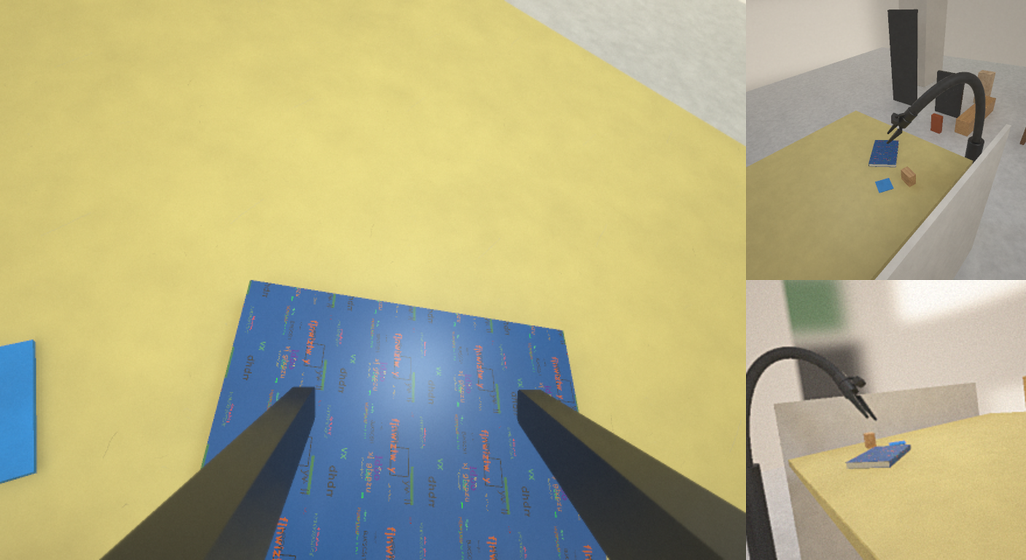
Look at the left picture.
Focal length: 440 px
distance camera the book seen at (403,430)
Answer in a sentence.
Its depth is about 9.7 in.
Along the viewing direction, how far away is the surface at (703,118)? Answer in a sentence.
I'd estimate 86.1 in.
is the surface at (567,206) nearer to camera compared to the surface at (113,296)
no
